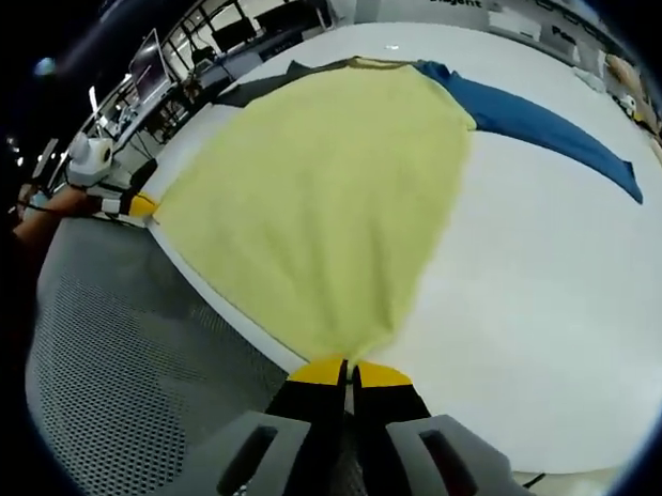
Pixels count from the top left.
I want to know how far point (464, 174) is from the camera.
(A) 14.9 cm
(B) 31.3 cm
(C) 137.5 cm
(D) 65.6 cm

A

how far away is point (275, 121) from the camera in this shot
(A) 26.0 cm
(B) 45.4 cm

A

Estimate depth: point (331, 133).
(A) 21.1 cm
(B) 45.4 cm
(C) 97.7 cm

A

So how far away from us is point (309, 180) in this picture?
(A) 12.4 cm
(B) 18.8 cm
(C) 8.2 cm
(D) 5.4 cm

B

